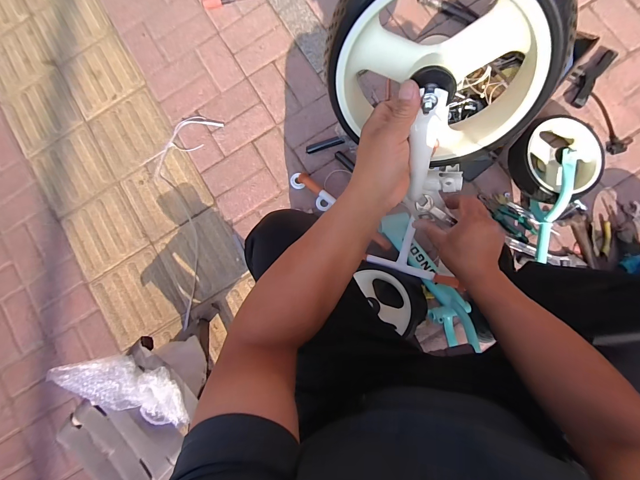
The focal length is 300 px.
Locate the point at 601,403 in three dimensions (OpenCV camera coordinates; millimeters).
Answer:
(290, 168, 305)

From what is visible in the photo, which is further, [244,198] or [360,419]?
[244,198]

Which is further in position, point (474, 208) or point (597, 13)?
point (597, 13)

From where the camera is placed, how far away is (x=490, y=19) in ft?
0.901

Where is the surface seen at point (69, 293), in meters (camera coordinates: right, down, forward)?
(-0.803, 0.170, 0.949)

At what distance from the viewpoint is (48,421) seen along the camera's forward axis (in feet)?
2.973

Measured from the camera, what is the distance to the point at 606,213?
83.6 cm

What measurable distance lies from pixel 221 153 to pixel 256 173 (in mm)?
132

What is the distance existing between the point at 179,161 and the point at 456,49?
88.0 centimetres

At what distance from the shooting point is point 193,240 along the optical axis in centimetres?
92.1

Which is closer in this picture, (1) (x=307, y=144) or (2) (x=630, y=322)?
(2) (x=630, y=322)

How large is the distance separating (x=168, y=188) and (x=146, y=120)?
245 millimetres

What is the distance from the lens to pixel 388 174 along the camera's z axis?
0.312 m

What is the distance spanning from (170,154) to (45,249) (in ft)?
1.668

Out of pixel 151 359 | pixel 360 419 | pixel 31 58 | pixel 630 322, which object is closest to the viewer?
pixel 360 419

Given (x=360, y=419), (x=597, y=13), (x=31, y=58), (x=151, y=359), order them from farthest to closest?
(x=31, y=58) → (x=597, y=13) → (x=151, y=359) → (x=360, y=419)

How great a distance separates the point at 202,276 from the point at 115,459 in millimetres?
461

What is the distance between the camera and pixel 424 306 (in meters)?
0.817

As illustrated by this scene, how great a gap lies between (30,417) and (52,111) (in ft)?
3.200

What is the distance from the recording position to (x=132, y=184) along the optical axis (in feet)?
3.138

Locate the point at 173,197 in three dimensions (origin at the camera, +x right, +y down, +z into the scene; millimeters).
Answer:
(-466, -136, 941)

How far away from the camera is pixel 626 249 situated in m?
0.806

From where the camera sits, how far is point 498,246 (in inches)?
17.21
